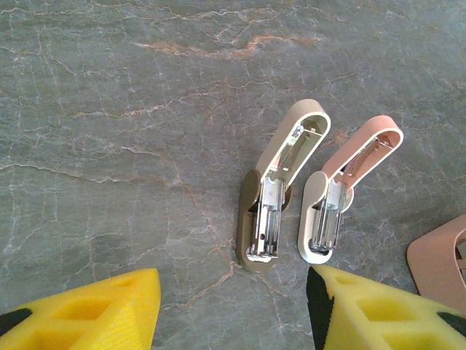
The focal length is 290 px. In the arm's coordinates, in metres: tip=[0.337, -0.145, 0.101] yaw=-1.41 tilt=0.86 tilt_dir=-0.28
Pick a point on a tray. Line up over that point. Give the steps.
Tray: pixel (440, 262)
Spot straight below the gripper: (169, 274)
Error right in the image ≈ 0.202 m
Error up in the image ≈ 0.005 m
Image right, in the arm's axes = (cos(yaw), sin(yaw)) = (cos(-1.41), sin(-1.41)) = (0.160, -0.987)
Image up, in the arm's axes = (-sin(yaw), cos(yaw)) = (0.987, 0.160)
Move = error right × image right + error up × image up = 0.202 × (0.160, -0.987) + 0.005 × (0.987, 0.160) = (0.037, -0.199) m
Goal = tip + move = (0.337, -0.145) + (0.037, -0.199) = (0.374, -0.344) m
Length of the move = √(0.037² + (-0.199)²) = 0.202 m
Lined up already (within 0.02 m)? 0.202 ≥ 0.02, so no
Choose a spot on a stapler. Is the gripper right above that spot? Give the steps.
Stapler: pixel (314, 219)
Spot straight below the gripper: (169, 274)
Error right in the image ≈ 0.103 m
Error up in the image ≈ 0.037 m
Image right, in the arm's axes = (cos(yaw), sin(yaw)) = (cos(-1.41), sin(-1.41)) = (0.160, -0.987)
Image up, in the arm's axes = (-sin(yaw), cos(yaw)) = (0.987, 0.160)
Move = error right × image right + error up × image up = 0.103 × (0.160, -0.987) + 0.037 × (0.987, 0.160) = (0.053, -0.096) m
Goal = tip + move = (0.337, -0.145) + (0.053, -0.096) = (0.390, -0.241) m
Length of the move = √(0.053² + (-0.096)²) = 0.110 m
Lined up (within 0.02 m)? 0.110 ≥ 0.02, so no
